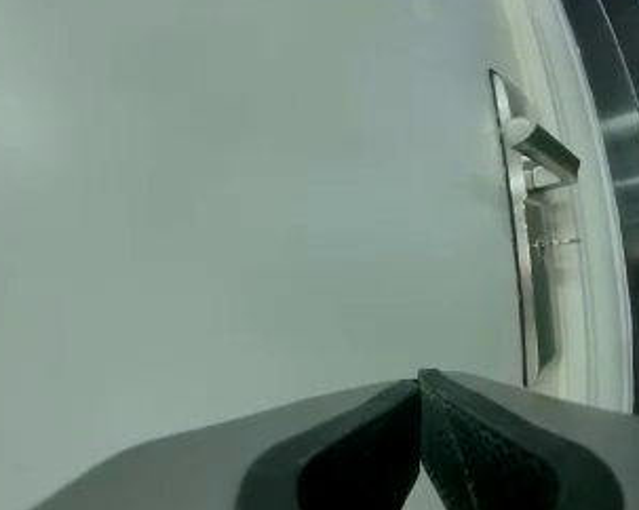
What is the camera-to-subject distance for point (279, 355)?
15.0 centimetres

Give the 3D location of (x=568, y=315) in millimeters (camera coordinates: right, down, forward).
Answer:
(262, 73, 272)

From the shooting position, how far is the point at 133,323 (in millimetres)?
124

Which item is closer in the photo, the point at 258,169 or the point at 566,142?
the point at 258,169

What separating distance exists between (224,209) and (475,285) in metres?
0.185

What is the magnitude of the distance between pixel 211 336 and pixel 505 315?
0.226m

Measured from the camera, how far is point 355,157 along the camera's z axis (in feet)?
0.593

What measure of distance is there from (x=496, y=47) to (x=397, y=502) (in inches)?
16.86

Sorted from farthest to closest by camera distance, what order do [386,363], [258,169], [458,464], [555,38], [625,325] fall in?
[555,38] → [625,325] → [386,363] → [258,169] → [458,464]

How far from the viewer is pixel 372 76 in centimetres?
19.2

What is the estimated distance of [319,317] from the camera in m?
0.161

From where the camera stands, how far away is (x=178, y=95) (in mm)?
136

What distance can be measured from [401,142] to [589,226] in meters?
0.273

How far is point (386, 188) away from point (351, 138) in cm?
3.8

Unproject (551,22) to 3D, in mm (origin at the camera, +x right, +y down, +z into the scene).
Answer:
(321, -348, 308)

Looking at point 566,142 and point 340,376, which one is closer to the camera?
point 340,376

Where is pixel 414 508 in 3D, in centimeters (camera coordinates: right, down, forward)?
(5.0, 16.8, 17.3)

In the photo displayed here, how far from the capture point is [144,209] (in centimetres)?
12.9

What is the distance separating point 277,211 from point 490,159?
0.211m

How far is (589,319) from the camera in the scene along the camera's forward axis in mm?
265

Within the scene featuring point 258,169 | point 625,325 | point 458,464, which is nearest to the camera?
point 458,464

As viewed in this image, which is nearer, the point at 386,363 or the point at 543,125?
the point at 386,363

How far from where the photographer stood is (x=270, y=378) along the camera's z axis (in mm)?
147
